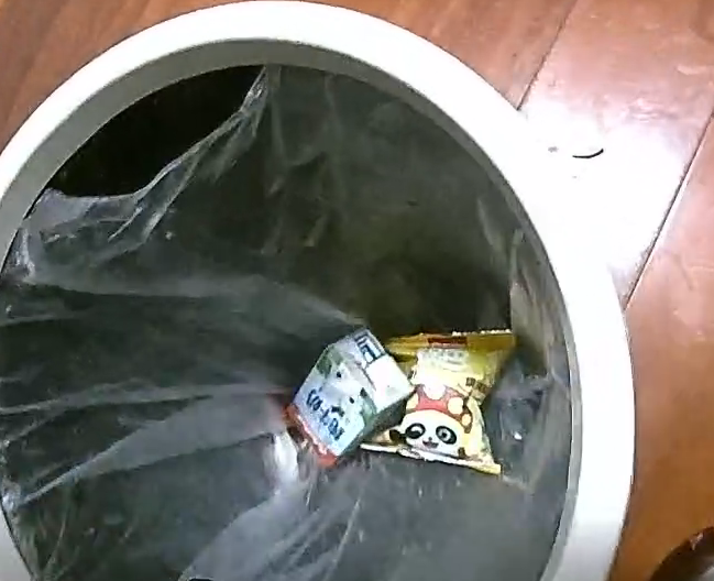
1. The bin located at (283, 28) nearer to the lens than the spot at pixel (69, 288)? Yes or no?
Yes.
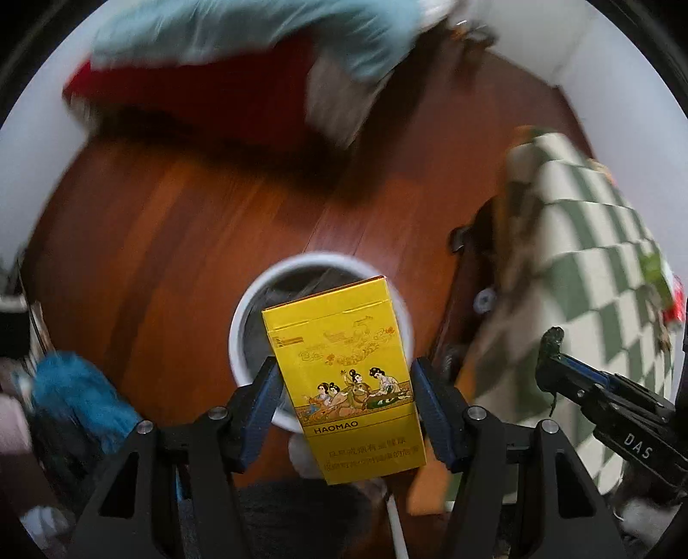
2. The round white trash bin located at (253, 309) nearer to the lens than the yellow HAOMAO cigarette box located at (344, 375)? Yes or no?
No.
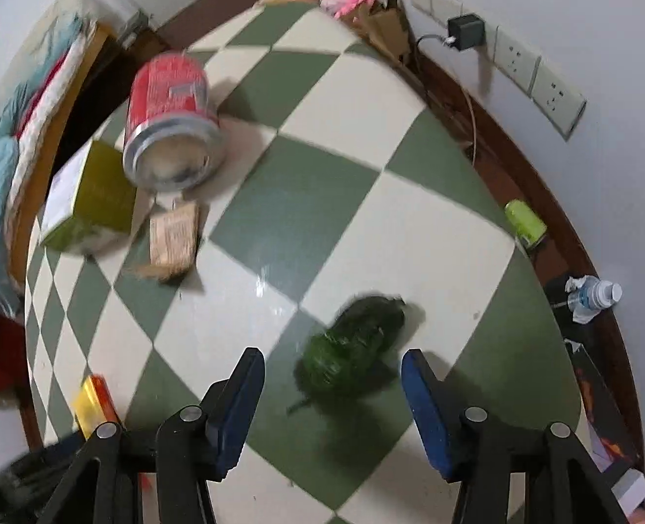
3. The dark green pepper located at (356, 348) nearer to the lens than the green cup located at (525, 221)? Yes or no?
Yes.
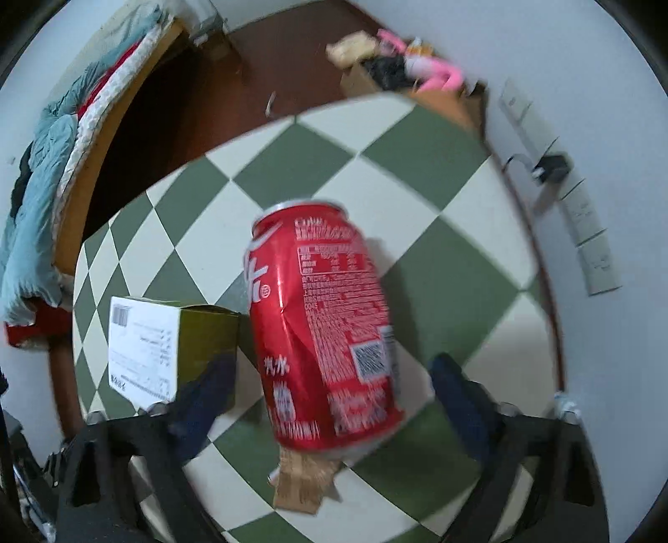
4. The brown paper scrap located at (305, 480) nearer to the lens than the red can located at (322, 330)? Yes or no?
No.
